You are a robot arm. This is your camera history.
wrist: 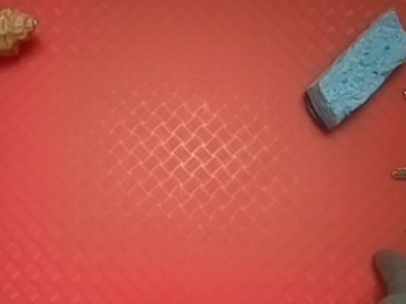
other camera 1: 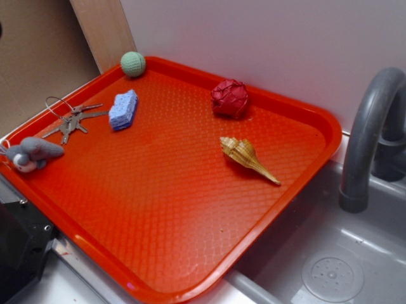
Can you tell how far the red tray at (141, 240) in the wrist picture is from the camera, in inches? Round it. 12 in
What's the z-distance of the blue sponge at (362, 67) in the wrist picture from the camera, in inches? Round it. 12 in
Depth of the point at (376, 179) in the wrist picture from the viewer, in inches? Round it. 12 in
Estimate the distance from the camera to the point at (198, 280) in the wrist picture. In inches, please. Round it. 11 in
